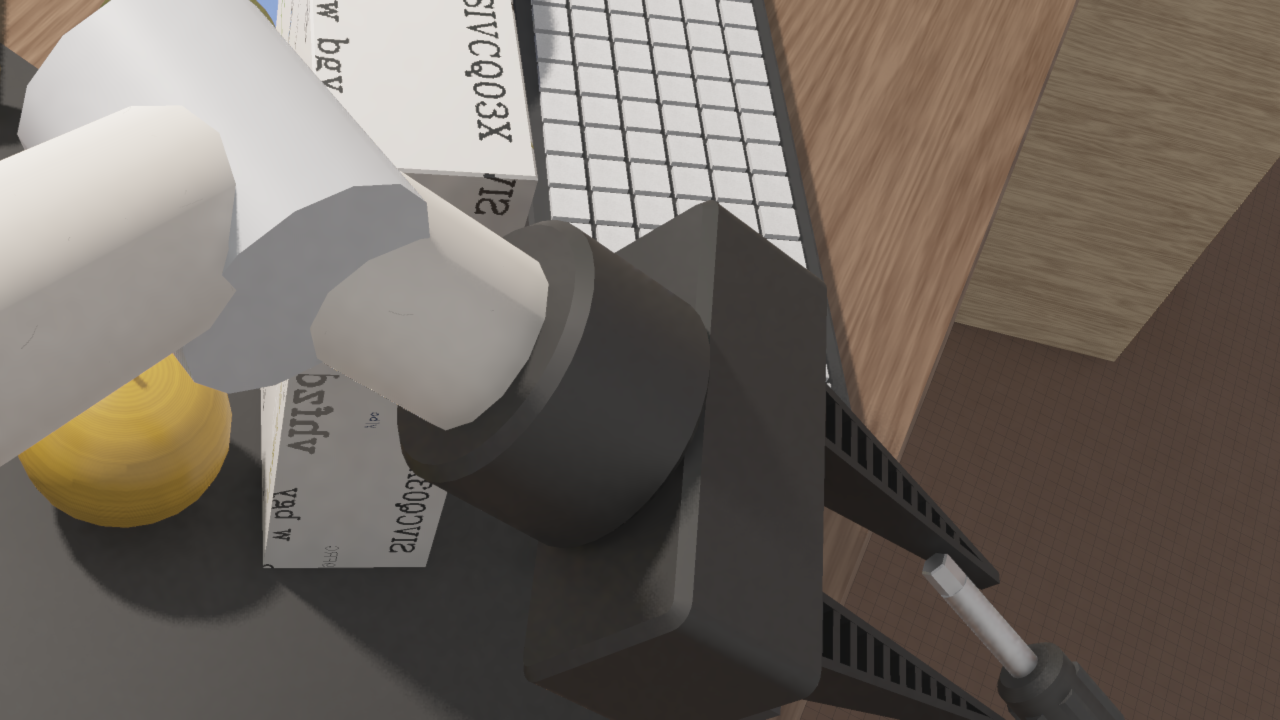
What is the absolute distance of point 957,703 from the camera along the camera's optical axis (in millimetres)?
455

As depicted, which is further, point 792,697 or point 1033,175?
point 1033,175

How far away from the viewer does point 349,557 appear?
1.926ft

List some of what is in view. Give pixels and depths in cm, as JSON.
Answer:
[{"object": "screwdriver", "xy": [1026, 668], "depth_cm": 49.1}]

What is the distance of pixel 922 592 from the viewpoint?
161.7 centimetres

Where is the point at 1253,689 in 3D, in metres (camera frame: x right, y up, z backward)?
(0.615, -0.330, -1.646)

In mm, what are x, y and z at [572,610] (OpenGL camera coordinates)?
(-16, -58, -380)

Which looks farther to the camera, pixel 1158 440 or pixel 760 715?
pixel 1158 440

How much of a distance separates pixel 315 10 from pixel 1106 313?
147.8 cm

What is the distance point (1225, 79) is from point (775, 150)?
3.053 feet

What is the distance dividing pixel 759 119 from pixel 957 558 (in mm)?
325

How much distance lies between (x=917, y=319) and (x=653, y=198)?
13.1cm

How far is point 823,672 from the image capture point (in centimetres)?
41.0

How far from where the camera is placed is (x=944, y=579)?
479 millimetres

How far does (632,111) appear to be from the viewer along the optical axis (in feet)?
2.44

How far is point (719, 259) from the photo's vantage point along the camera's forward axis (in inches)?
16.19

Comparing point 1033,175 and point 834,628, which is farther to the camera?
point 1033,175

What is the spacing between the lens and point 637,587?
36.6 cm
